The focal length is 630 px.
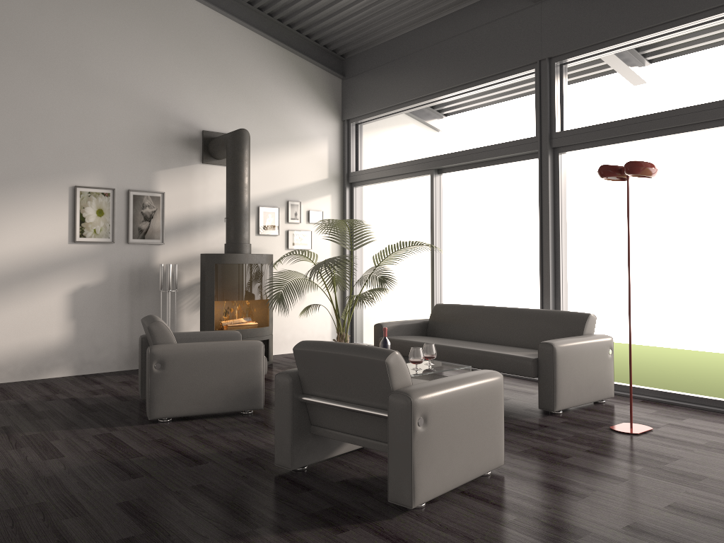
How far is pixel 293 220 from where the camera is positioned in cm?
797

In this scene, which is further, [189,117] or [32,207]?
[189,117]

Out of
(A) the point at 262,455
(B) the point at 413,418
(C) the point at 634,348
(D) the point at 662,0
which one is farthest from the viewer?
(C) the point at 634,348

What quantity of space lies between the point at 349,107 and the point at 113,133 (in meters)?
3.09

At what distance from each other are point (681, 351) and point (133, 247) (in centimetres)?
682

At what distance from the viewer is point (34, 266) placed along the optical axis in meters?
6.14

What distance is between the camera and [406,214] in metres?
9.21

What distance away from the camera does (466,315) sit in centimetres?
611

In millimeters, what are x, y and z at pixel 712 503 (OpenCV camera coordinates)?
(1628, 1189, 2911)

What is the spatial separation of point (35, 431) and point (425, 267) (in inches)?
243

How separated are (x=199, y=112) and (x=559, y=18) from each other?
4.01 m

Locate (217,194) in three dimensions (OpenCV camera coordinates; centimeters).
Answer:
(-170, -62, 735)

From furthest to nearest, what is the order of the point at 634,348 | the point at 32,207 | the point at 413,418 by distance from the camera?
1. the point at 634,348
2. the point at 32,207
3. the point at 413,418

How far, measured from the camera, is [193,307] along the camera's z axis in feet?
23.4

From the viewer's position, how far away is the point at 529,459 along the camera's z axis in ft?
11.7

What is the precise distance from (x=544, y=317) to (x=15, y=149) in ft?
17.1

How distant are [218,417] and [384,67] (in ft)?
16.2

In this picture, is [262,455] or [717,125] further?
[717,125]

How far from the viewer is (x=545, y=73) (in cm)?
598

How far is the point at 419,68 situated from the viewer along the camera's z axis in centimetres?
731

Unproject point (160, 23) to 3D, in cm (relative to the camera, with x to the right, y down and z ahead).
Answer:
(-224, -249, 698)

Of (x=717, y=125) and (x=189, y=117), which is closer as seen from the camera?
(x=717, y=125)

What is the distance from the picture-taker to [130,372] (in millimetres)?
6533
